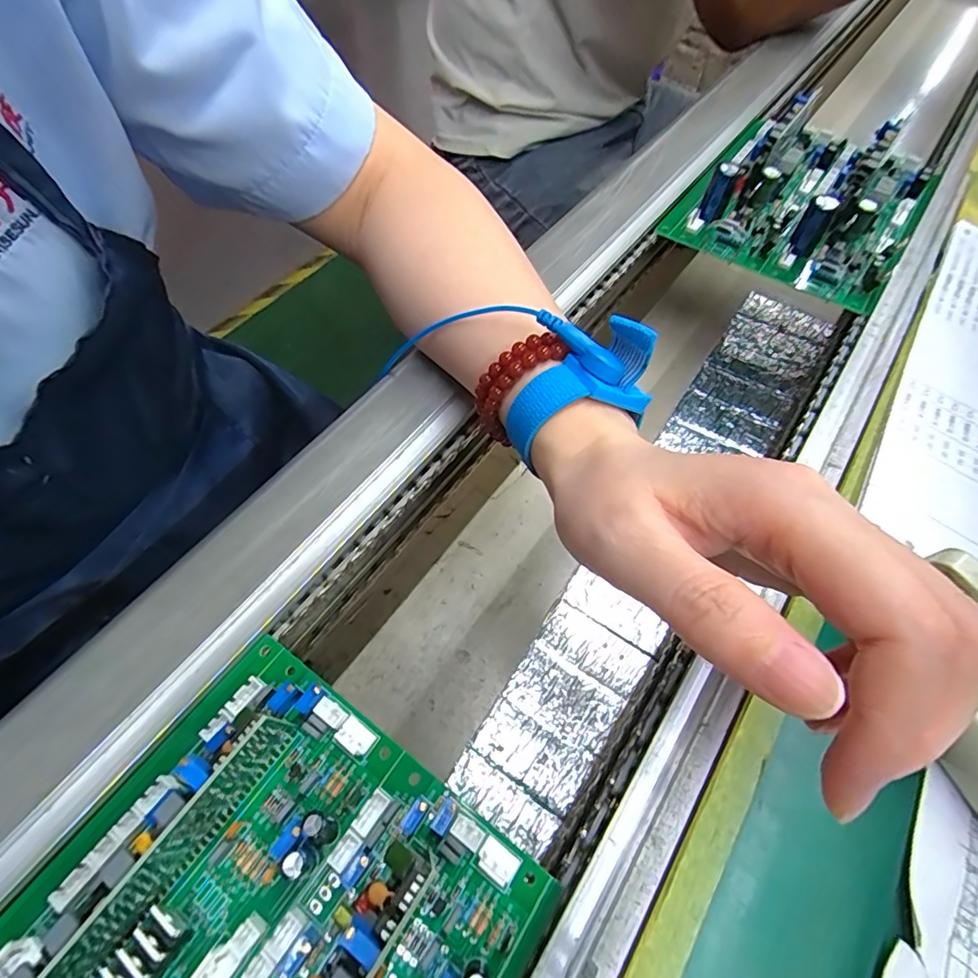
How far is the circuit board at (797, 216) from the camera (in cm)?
34.2
